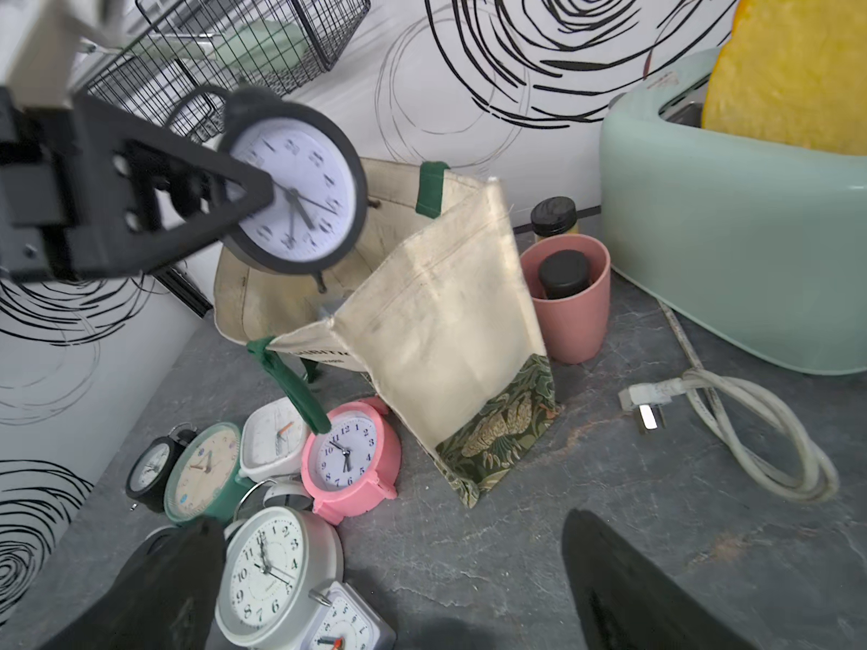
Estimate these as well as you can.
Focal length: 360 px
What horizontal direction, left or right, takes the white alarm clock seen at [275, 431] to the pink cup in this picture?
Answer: Right
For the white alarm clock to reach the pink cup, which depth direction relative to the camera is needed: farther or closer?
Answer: Closer
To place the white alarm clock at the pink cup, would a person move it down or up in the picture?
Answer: Up
